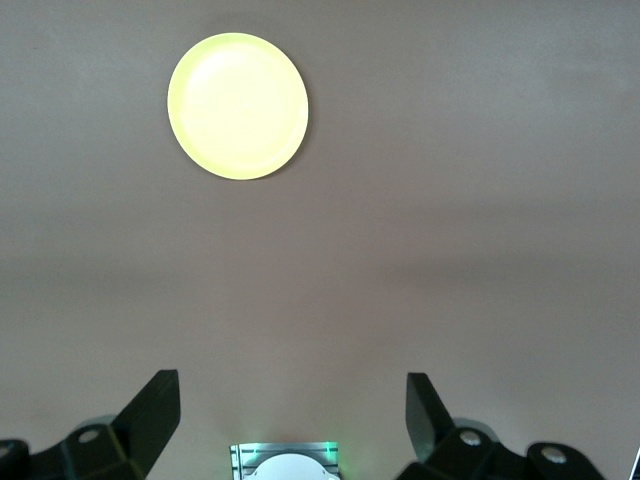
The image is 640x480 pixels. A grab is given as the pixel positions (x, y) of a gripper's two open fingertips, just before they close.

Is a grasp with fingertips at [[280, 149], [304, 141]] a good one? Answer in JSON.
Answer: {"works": false, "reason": "finger_hits_object"}

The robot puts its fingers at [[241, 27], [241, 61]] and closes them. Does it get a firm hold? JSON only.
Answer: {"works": true}

